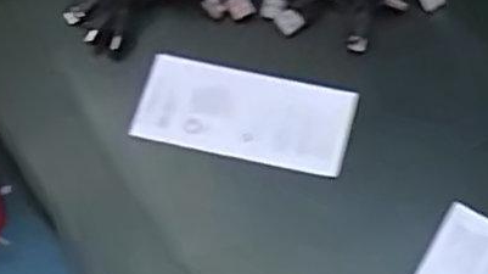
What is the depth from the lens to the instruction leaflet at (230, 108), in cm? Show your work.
Edge pixels: (141, 93), (348, 137)
True span across the view ≈ 12.2 cm
Apparent span = sqrt((348 - 141)^2 + (137 - 93)^2) = 212 px
Focal length ≈ 730 px
Distance = focal length * true span / apparent span = 730 * 12.2 / 212 = 42.0 cm
